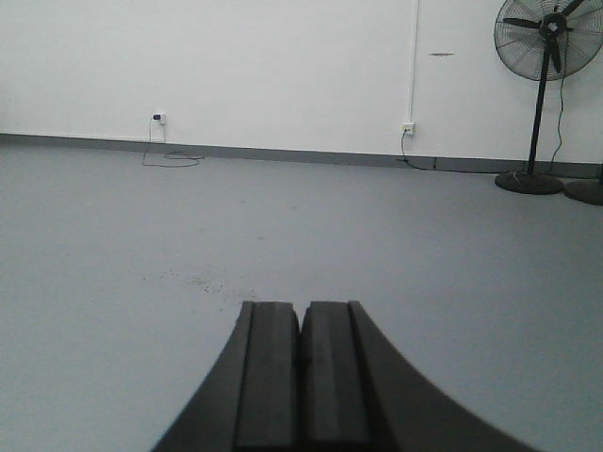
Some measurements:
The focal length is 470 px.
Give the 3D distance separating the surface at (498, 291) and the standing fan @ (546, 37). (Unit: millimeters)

Roughly 1713 mm

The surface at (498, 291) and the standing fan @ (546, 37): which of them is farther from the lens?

The standing fan @ (546, 37)

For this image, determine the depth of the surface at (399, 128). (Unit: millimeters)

Roughly 3407 mm

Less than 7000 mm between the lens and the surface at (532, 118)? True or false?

True

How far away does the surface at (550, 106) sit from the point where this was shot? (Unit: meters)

Roughly 3.051 m

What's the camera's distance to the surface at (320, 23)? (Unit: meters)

Roughly 3.266 m

